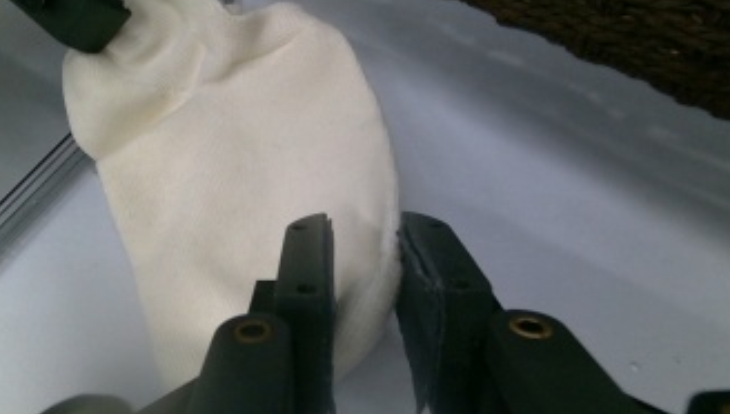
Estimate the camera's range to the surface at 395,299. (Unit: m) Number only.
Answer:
0.093
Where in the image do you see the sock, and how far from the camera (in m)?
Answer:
241,181, 0.117 metres
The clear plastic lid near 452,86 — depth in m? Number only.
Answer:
Clear plastic lid not visible
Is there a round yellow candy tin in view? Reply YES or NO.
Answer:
NO
